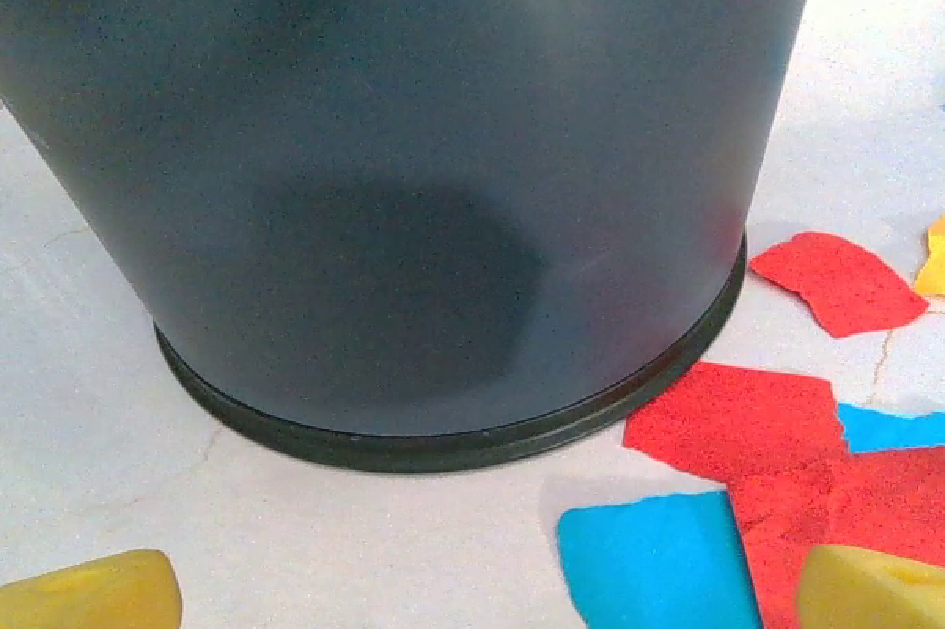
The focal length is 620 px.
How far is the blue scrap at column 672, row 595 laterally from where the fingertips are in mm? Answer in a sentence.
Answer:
The left/right gap between the gripper fingers and the blue scrap at column 672, row 595 measures 46 mm right.
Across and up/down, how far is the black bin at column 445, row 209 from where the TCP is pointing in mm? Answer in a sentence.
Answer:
Before approaching the black bin at column 445, row 209, the arm must first move 8 mm left and 45 mm up.
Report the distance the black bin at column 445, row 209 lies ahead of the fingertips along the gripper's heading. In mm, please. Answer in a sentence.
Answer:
For the fingertips to be even with the black bin at column 445, row 209, the arm must advance 49 mm.
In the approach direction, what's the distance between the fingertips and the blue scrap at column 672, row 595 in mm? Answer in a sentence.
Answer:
In the pointing direction, the distance still to close between the jaws and the blue scrap at column 672, row 595 is 40 mm.
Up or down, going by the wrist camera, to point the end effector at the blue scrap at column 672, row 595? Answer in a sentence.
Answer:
In my own camera frame, to point at the blue scrap at column 672, row 595 I have to go down.
